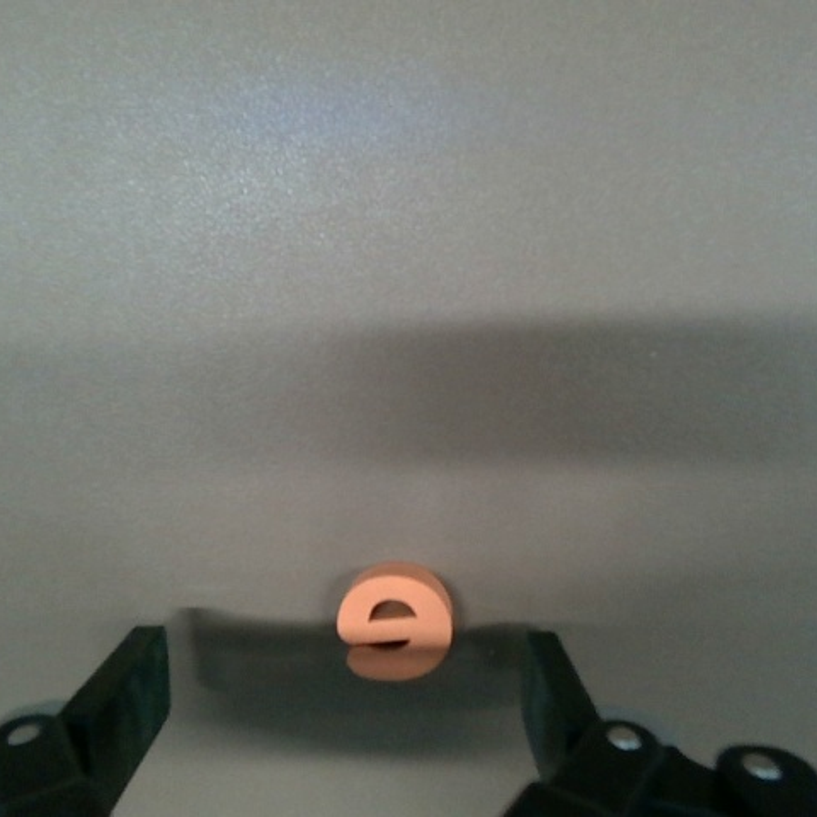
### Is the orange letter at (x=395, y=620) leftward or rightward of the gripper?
right

